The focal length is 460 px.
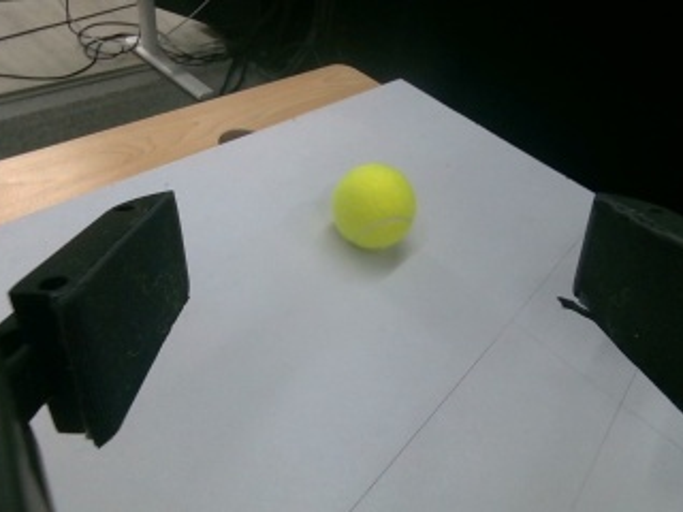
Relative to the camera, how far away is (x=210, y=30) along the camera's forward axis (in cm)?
216.4

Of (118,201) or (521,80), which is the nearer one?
(118,201)

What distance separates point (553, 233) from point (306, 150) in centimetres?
25.7

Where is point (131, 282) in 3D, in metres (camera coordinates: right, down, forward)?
(-0.035, 0.004, 0.078)

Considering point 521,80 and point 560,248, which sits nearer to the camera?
point 560,248

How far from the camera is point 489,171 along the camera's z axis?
506 mm

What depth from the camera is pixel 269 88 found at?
581mm

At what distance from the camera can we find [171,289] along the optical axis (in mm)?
92

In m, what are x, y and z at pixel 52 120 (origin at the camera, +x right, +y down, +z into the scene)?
(-0.938, -0.440, 1.515)

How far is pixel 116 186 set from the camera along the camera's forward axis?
1.243 ft

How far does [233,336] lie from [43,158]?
10.43 inches

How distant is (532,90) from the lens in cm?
108.9

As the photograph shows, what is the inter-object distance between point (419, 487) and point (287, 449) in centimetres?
7.7

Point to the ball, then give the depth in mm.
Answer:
(376, 208), 338 mm

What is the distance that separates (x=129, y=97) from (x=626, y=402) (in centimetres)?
181.2

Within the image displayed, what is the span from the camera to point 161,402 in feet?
0.863

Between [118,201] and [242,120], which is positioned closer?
[118,201]

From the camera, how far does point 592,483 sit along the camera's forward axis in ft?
0.906
